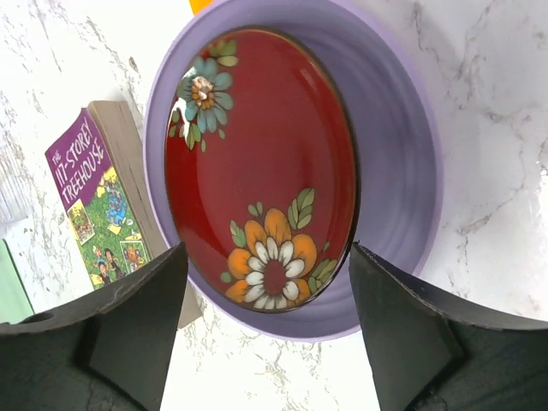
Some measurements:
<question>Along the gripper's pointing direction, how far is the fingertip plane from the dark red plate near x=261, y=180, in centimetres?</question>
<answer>4.8 cm.</answer>
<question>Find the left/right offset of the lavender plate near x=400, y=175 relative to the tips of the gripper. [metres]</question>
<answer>Right 0.067 m.</answer>
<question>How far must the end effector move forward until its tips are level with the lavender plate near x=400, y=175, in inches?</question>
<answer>1.6 in.</answer>
